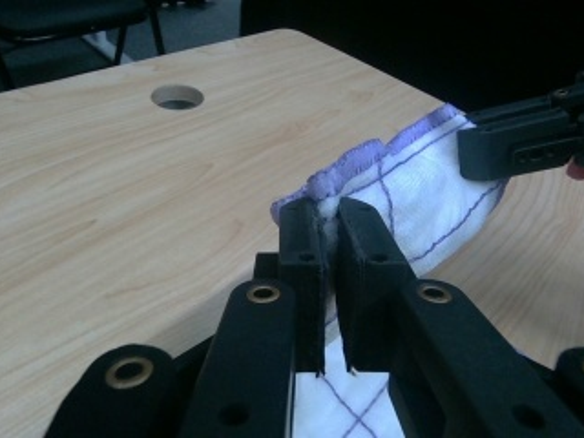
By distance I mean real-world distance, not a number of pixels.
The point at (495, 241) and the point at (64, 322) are 11.5 in apart.
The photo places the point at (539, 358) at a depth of 9.2 in.
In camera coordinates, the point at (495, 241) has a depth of 11.9 in.
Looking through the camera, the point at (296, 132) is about 14.5 in away.
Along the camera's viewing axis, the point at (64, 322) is 8.1 in out.
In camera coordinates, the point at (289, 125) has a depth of 14.8 in.
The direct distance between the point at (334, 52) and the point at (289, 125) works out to 8.0 in.
